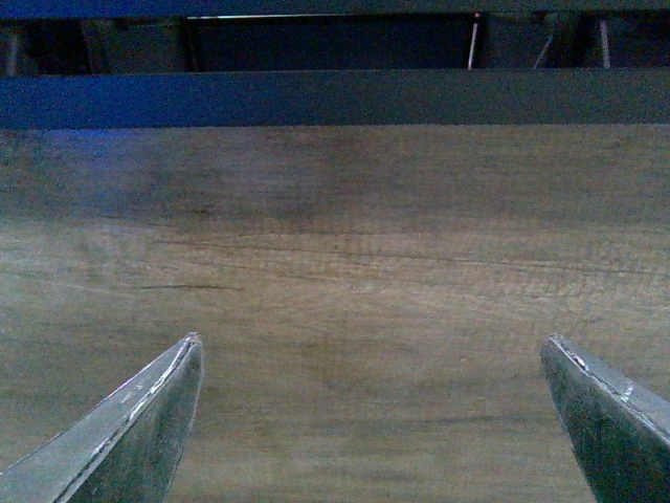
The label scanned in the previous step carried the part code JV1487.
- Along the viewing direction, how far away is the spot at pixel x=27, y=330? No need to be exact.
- 29 cm
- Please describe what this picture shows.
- The picture shows a flat wood-grain surface with a dark horizontal band beyond it, viewed between two gripper fingers at the lower corners.
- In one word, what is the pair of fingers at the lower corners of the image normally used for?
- Gripping
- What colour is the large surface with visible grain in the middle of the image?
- The surface is brown.
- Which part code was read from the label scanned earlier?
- Part code JV1487
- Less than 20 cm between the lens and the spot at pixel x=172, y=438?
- yes
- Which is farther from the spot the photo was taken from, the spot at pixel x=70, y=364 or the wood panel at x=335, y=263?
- the spot at pixel x=70, y=364
